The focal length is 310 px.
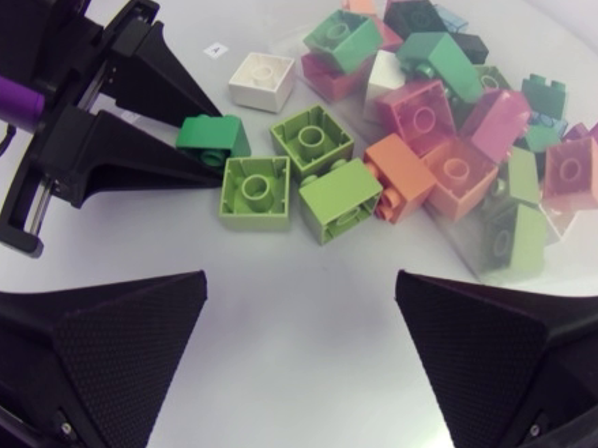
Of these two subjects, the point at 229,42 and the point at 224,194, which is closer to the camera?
the point at 224,194

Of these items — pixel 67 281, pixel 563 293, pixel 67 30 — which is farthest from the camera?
pixel 67 281

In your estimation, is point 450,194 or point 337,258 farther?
point 337,258

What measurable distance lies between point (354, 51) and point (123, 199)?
0.159m

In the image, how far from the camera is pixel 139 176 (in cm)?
13.9

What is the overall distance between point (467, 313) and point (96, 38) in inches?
7.00

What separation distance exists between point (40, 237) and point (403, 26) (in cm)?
25.3

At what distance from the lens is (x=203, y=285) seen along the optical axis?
10.2 centimetres

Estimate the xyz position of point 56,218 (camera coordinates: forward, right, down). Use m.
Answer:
(0.169, -0.170, 0.000)

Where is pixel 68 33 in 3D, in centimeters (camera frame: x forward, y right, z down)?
(8.8, -10.3, -8.1)

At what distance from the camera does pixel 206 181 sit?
156 millimetres

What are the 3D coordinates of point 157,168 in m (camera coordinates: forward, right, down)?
(0.127, -0.064, -0.024)

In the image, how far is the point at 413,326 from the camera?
9.1 cm

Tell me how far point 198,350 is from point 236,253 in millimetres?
53

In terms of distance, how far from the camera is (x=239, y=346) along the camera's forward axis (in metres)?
0.138

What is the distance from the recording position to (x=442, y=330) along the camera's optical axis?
0.241ft

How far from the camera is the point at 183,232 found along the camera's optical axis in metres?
0.160

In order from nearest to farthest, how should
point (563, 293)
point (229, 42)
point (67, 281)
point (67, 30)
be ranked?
point (67, 30), point (563, 293), point (67, 281), point (229, 42)

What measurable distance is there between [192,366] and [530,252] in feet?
0.522

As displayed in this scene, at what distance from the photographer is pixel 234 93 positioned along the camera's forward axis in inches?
6.91

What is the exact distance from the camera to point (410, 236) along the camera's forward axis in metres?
0.152

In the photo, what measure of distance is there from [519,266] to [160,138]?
215mm

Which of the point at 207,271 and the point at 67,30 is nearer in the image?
the point at 67,30
